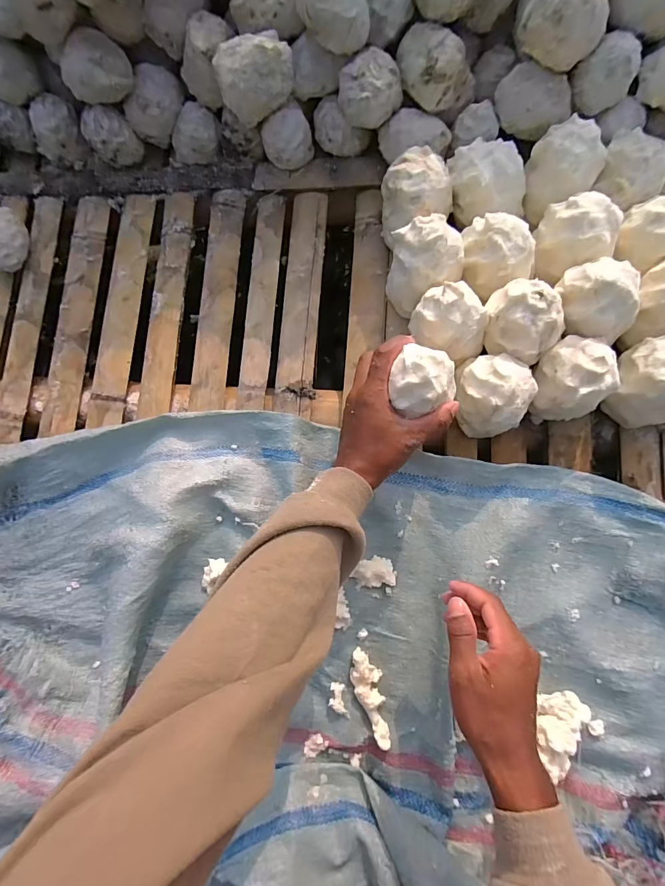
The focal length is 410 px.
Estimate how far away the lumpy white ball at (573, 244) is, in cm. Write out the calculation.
Opposite edges: (554, 203), (554, 284)
Actual size ≈ 9.3 cm
Apparent size = 284 - 203 = 81 px
Depth = focal length · actual size / apparent size = 410 · 9.3 / 81 = 47.1 cm
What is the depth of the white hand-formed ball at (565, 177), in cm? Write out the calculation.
Opposite edges: (523, 202), (606, 147)
Actual size ≈ 11.7 cm
Apparent size = √((606 - 523)² + (202 - 147)²) = 100 px
Depth = focal length · actual size / apparent size = 410 · 11.7 / 100 = 48.0 cm
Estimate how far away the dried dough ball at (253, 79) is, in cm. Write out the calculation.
Opposite edges: (251, 33), (251, 127)
Actual size ≈ 10.9 cm
Apparent size = 127 - 33 = 94 px
Depth = focal length · actual size / apparent size = 410 · 10.9 / 94 = 47.5 cm
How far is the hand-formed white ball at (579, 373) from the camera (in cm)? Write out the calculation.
Opposite edges: (534, 378), (619, 378)
Actual size ≈ 9.5 cm
Apparent size = 619 - 534 = 85 px
Depth = focal length · actual size / apparent size = 410 · 9.5 / 85 = 45.8 cm
